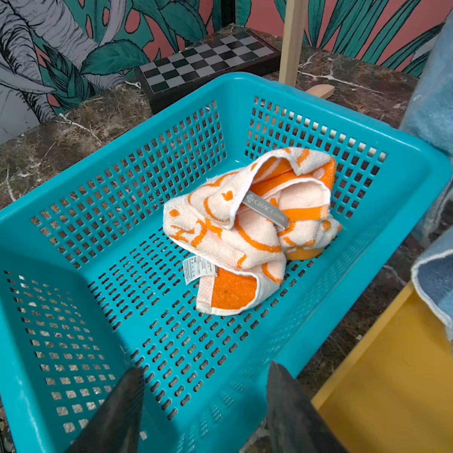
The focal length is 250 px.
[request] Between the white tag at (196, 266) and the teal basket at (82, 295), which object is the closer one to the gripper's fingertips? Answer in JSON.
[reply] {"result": "white tag"}
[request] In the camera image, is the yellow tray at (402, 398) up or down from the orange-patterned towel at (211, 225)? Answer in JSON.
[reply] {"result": "down"}
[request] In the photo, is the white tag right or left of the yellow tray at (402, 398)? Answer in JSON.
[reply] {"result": "left"}
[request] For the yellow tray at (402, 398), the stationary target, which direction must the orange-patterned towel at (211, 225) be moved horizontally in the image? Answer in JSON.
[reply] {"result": "right"}
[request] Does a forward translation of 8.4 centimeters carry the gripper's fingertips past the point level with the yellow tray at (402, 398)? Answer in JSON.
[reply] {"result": true}
